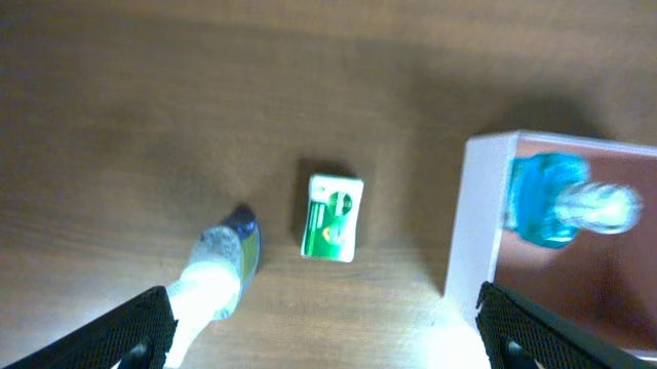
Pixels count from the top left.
Q: Find the true width of the green Dettol soap. (in inches) Answer in a sentence.
A: My estimate is 2.0 in.
Q: Give me a length estimate for the green Dettol soap. (in inches) Answer in a sentence.
A: I'd put the green Dettol soap at 3.5 in.
Q: The bottle at x=559, y=204 is how far from the camera, in inches? Tell me briefly.
A: 9.6 in.
